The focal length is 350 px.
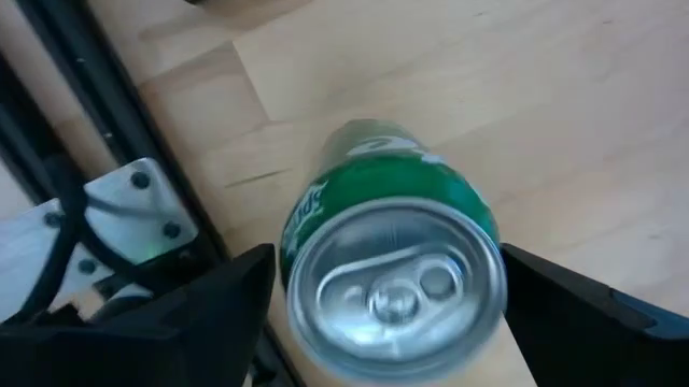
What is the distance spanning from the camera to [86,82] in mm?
178

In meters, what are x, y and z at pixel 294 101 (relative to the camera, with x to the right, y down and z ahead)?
(-0.030, -0.053, 0.194)

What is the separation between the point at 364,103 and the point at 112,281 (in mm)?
172

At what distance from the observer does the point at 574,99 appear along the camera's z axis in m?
0.194

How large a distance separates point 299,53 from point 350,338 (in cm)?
15.4

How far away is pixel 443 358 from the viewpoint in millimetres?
84

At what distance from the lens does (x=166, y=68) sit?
0.188 m

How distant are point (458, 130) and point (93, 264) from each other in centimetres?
21.9

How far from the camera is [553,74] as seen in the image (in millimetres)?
190

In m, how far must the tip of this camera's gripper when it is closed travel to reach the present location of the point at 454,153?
0.116

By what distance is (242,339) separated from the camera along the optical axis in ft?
0.272

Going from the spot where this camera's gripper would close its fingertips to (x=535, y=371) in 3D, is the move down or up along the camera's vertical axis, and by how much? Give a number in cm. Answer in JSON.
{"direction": "down", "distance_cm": 2.4}

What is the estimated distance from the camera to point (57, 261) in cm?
18.4

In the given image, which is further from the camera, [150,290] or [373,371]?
[150,290]

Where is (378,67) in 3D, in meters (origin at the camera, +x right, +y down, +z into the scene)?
(0.017, -0.071, 0.188)

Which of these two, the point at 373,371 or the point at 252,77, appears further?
the point at 252,77

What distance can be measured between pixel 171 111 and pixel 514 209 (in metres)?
0.210

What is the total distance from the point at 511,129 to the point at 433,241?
0.491 ft

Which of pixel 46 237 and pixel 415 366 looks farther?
pixel 46 237

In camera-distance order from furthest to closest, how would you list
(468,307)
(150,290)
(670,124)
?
(670,124) → (150,290) → (468,307)

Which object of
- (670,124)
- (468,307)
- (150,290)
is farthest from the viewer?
(670,124)

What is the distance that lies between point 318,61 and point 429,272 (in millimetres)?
145

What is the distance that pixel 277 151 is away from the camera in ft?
0.665

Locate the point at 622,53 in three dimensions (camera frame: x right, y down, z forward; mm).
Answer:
(149, -78, 186)

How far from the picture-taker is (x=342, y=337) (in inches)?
3.27

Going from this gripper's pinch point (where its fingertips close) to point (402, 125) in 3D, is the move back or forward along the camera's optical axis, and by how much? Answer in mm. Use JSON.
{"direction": "forward", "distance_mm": 89}

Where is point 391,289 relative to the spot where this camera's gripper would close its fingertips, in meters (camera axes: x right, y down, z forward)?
(0.000, 0.002, -0.029)
